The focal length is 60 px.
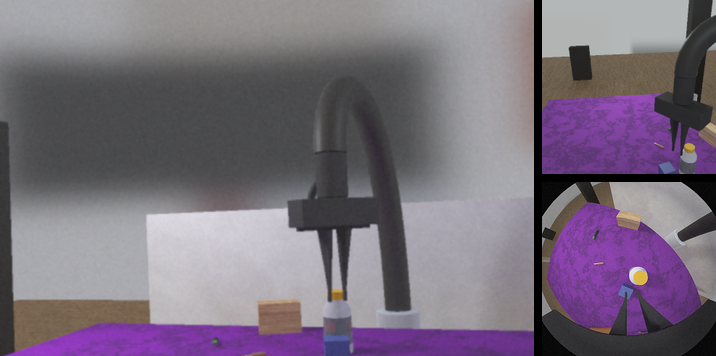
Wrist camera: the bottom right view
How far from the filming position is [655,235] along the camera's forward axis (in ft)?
0.74

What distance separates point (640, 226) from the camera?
0.22 meters

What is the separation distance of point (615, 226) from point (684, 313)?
685 mm

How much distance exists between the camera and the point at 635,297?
0.23 metres

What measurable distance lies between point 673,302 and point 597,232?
0.50 m

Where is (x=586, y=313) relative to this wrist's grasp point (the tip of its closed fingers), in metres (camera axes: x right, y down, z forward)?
(-0.245, 0.193, 0.093)

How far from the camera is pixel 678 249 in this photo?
456 millimetres

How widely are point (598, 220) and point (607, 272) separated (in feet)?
0.86

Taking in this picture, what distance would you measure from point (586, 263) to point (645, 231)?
279mm

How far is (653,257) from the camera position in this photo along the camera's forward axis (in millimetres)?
228

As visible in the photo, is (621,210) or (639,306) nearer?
(639,306)

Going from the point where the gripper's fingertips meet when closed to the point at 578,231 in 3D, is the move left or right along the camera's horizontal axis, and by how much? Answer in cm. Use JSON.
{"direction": "left", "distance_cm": 27.8}

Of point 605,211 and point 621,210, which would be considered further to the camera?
point 621,210

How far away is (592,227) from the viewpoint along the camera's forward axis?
8.64 inches

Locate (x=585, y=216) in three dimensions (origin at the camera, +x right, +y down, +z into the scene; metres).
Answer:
(-0.257, -0.315, 0.214)

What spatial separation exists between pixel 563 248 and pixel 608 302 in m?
0.41

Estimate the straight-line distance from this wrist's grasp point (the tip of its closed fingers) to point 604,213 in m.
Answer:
0.37

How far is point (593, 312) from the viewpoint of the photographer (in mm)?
233

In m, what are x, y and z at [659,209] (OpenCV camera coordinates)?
(0.207, -0.408, 0.254)

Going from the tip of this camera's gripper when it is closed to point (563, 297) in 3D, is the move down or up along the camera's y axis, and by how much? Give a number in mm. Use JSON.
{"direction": "down", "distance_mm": 133}

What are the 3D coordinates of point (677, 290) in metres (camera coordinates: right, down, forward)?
(0.239, 0.107, 0.235)

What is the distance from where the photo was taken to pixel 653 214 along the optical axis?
33.3cm

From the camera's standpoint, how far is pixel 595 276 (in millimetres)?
228

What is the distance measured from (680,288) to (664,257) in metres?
0.19
